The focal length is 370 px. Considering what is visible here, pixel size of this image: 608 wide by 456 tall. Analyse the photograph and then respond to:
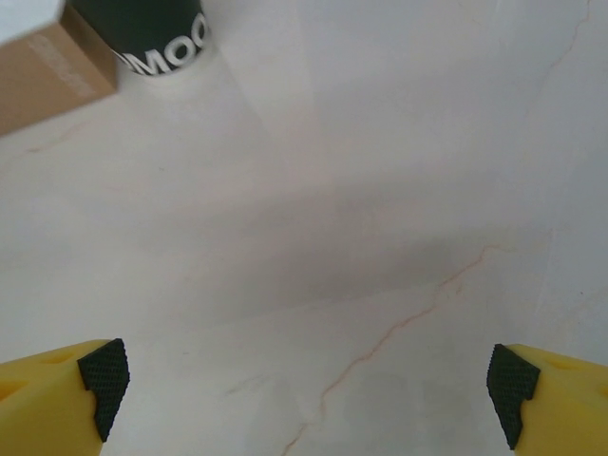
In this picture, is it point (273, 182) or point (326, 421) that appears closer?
point (326, 421)

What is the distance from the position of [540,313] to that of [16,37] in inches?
12.60

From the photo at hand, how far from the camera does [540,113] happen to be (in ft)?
0.664

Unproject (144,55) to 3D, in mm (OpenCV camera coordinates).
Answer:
(-100, -110, 236)

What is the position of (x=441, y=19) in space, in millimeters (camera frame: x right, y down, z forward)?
(92, -138, 245)

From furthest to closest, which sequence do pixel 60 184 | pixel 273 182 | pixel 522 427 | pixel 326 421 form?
pixel 60 184 > pixel 273 182 > pixel 326 421 > pixel 522 427

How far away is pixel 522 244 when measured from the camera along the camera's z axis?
17.5 cm

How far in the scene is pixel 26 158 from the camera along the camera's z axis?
25.8 centimetres

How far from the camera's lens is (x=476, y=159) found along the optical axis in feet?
0.648

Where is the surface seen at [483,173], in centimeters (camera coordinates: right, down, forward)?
(9.4, -2.8, 19.3)

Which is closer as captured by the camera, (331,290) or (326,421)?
(326,421)

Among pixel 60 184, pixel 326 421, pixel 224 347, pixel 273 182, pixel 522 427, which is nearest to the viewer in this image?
pixel 522 427

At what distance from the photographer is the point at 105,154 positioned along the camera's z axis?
24.6cm

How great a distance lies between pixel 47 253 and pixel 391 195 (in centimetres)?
20.3

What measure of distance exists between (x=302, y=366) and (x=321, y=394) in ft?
0.048

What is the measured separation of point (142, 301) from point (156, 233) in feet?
0.130

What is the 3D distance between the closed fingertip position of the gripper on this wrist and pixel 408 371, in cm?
8.5

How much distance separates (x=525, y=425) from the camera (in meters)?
0.080

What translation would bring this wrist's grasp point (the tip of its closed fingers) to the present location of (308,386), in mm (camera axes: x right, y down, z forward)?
(1, 36, 71)

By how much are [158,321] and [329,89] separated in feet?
0.554

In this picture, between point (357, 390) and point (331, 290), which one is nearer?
point (357, 390)

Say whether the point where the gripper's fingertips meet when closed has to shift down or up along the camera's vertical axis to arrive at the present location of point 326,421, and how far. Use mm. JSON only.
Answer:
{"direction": "down", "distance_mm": 48}

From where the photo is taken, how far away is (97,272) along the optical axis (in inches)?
8.21

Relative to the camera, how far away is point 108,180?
0.772ft

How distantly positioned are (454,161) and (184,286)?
0.518 ft

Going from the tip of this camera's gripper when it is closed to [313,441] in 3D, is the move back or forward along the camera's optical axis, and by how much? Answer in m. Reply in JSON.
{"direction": "forward", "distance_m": 0.062}

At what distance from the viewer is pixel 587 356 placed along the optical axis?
5.96 inches
